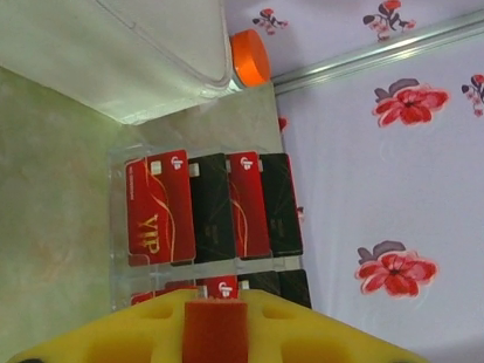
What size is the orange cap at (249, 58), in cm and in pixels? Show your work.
True span ≈ 5.1 cm
Opposite edges: (243, 31), (256, 85)
Span in the image = √((256 − 243)² + (85 − 31)²) = 56 px
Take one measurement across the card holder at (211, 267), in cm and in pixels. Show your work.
True span ≈ 15.4 cm
Opposite edges: (109, 228), (296, 223)
Span in the image = √((296 − 109)² + (228 − 223)²) = 187 px
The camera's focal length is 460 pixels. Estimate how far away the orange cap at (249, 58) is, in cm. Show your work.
Distance = focal length × true span / span in the image = 460 × 5.1 / 56 = 41.9 cm
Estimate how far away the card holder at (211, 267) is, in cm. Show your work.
Distance = focal length × true span / span in the image = 460 × 15.4 / 187 = 37.9 cm
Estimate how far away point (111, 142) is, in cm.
37.5
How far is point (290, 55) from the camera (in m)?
0.812
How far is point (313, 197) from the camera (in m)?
0.811
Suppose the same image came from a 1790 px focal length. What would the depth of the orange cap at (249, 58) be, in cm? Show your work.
Distance = focal length × true span / span in the image = 1790 × 5.1 / 56 = 163.0 cm
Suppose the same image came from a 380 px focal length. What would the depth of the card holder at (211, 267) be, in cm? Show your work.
Distance = focal length × true span / span in the image = 380 × 15.4 / 187 = 31.3 cm
